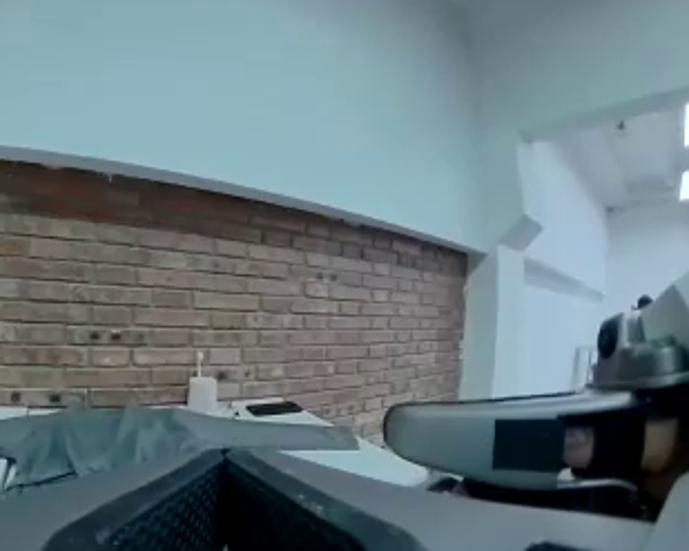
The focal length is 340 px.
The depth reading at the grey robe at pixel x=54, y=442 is 42.9cm.
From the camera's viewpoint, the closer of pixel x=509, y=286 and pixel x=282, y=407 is pixel x=282, y=407.
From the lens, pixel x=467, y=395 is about 196.6cm away.
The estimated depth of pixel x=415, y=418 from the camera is 14.6cm.
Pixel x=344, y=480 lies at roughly 8.1cm from the camera.
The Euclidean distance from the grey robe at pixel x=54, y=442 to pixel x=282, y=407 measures 66.9cm.
